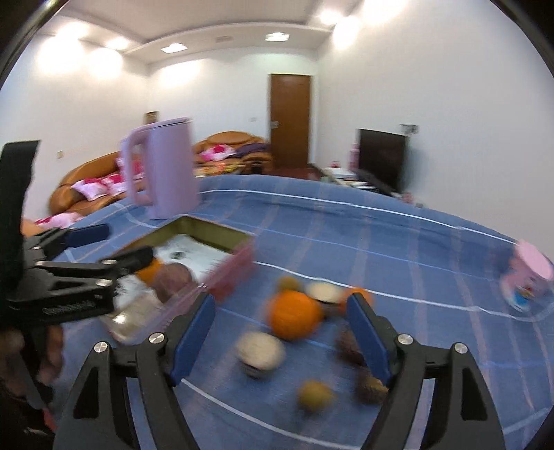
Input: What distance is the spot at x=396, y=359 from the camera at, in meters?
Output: 0.061 m
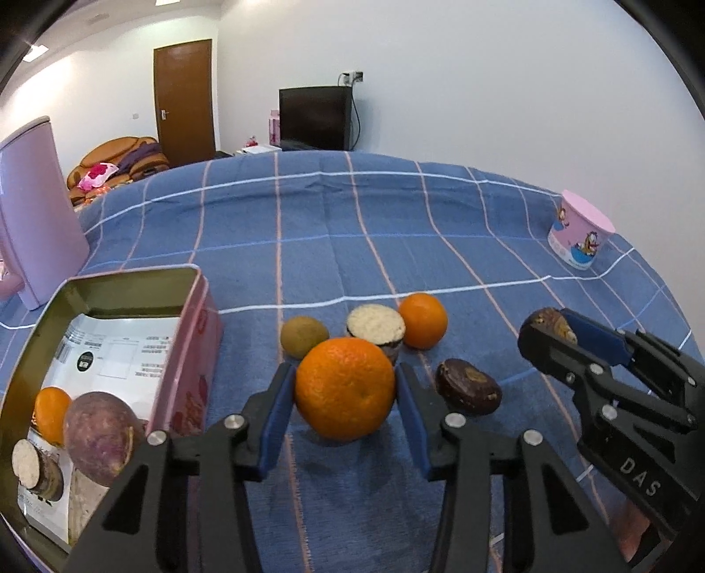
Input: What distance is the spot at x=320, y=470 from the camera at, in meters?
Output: 0.112 m
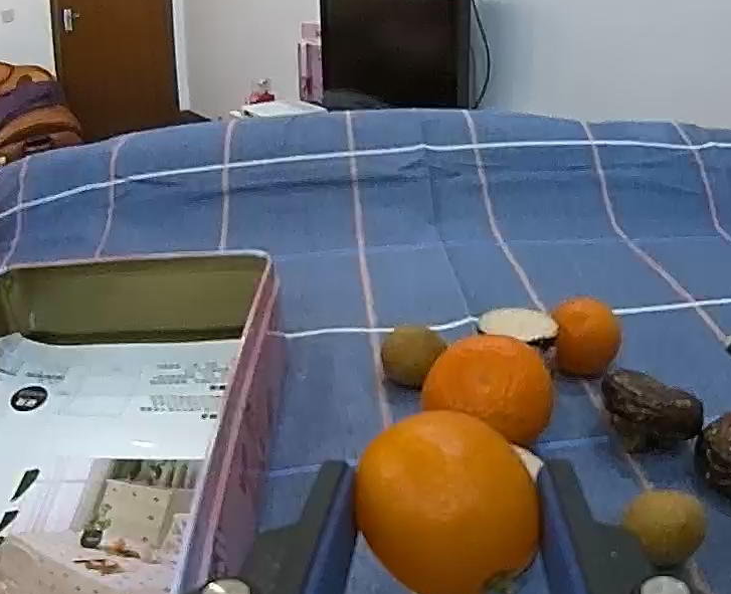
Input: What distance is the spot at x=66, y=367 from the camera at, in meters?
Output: 0.273 m
